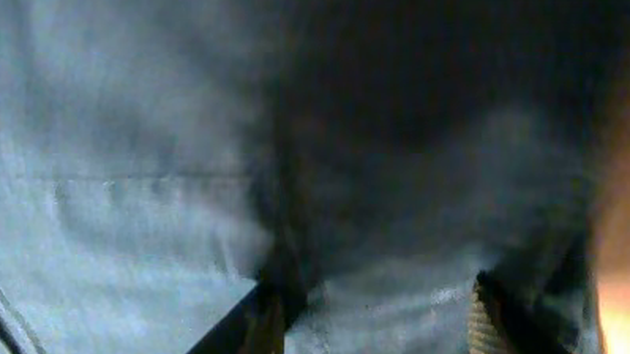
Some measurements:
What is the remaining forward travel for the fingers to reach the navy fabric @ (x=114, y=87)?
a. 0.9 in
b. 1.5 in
a

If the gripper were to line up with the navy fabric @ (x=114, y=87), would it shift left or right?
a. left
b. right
a

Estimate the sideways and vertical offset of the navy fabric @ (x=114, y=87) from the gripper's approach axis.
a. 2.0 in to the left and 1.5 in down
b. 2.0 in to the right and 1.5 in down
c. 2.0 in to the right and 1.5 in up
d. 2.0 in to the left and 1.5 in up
d

